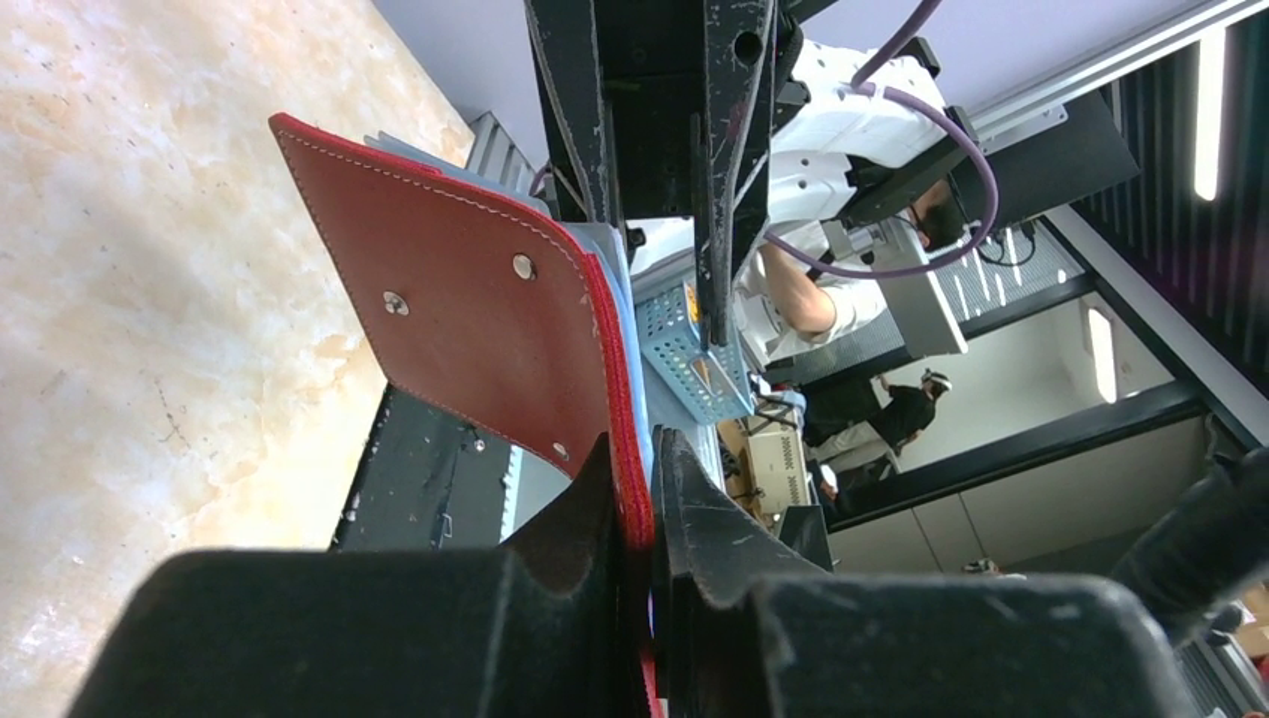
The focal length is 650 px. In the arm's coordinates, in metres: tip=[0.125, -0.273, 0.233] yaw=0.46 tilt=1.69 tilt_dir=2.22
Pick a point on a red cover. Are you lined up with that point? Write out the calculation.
Red cover: pixel (446, 232)
Spot straight below the gripper: (93, 692)
Offset right in the image ≈ -0.059 m (as if seen from straight overhead; perspective puts the point's pixel right of the landing spot)
Offset up in the image ≈ 0.026 m
Image right, in the arm's axes = (cos(yaw), sin(yaw)) = (cos(0.46), sin(0.46)) = (0.896, 0.444)
Image up, in the arm's axes = (-sin(yaw), cos(yaw)) = (-0.444, 0.896)
Move = offset right × image right + offset up × image up = -0.059 × (0.896, 0.444) + 0.026 × (-0.444, 0.896) = (-0.064, -0.003) m
Target = tip + move = (0.125, -0.273) + (-0.064, -0.003) = (0.061, -0.276) m
Length of the move = √((-0.064)² + (-0.003)²) = 0.064 m
Lined up (within 0.02 m)? 0.064 ≥ 0.02, so no
